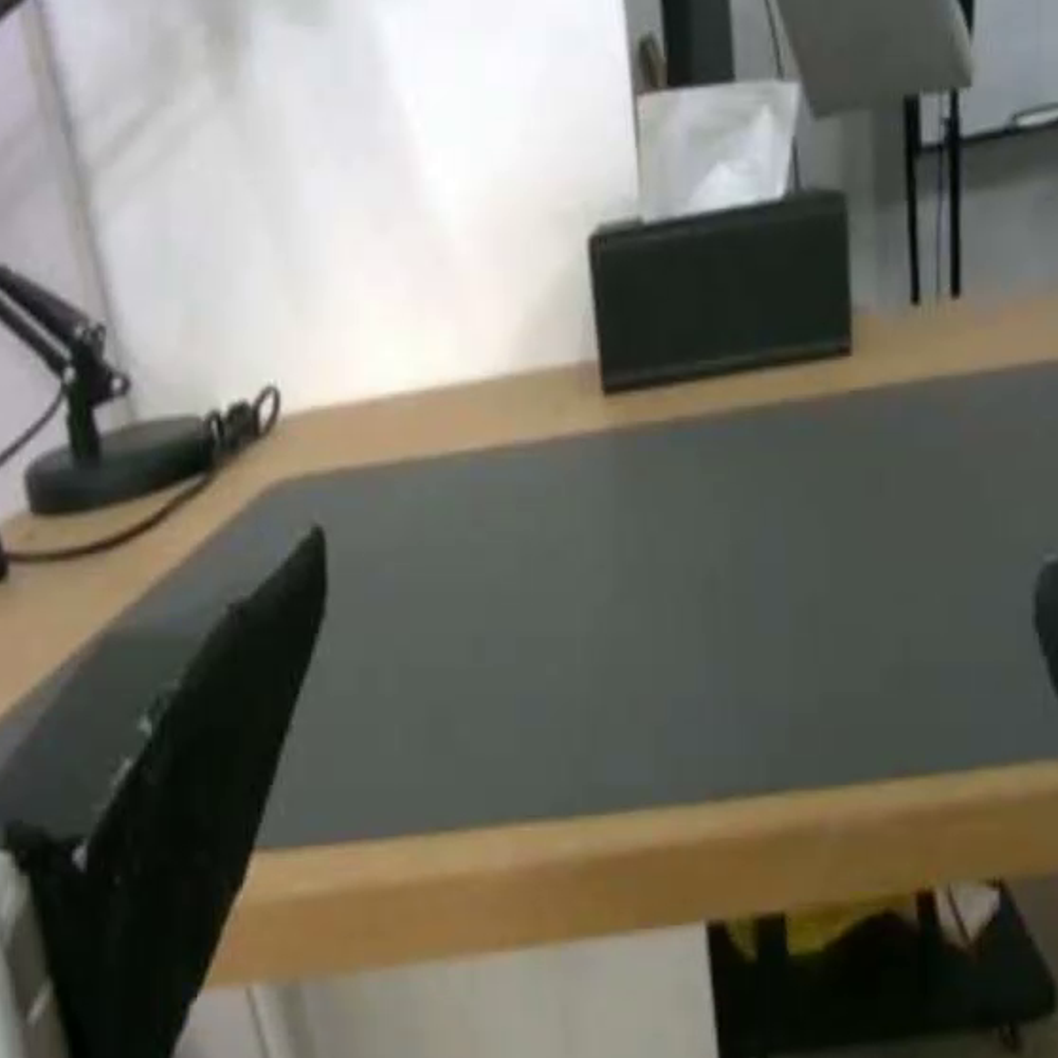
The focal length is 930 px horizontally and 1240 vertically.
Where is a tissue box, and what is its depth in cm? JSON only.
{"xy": [723, 291], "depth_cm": 69.7}
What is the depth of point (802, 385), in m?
0.647
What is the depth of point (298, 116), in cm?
83.0
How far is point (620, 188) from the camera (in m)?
0.836
